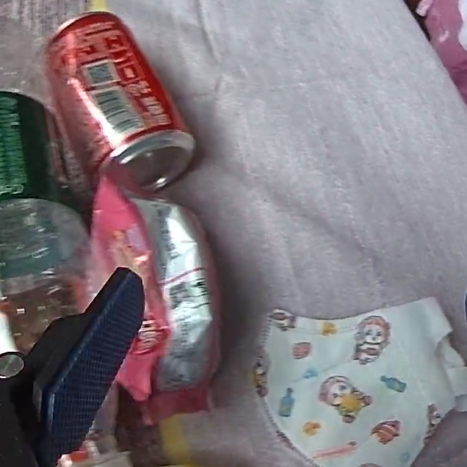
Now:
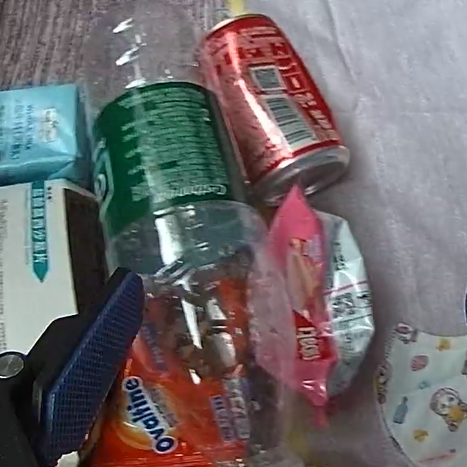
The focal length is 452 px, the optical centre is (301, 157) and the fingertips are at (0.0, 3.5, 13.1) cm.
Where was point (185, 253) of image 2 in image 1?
out of view
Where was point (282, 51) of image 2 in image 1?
[117, 43]
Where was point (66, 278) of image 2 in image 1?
out of view
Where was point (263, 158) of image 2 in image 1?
[94, 153]
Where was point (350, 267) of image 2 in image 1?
[184, 254]
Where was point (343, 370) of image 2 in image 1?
[175, 363]
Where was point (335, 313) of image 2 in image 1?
[173, 303]
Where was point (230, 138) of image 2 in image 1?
[59, 137]
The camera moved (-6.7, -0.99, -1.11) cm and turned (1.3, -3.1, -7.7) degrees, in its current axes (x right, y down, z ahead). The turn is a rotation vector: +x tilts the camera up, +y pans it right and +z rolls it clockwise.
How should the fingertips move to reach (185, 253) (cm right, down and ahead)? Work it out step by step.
Same point in image 1: out of view, so can't triangulate
Depth by eye: about 14.1 cm
Right of the camera: about -3.8 cm
Down from the camera: about 3.1 cm
Offset = (right, down, depth) - fingertips = (-3.8, 3.1, 14.1) - (0.0, 3.5, 13.1) = (-3.8, -0.4, 1.0) cm
Between the fingers? maybe
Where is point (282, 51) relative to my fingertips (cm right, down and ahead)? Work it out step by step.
Same point in image 1: (117, 43)
Lens distortion: too large to triangulate
Depth by eye: about 24.0 cm
Right of the camera: about -1.0 cm
Down from the camera: about -5.8 cm
Offset = (right, down, depth) - fingertips = (-1.0, -5.8, 24.0) - (0.0, 3.5, 13.1) = (-1.0, -9.3, 10.9) cm
Between the fingers? no
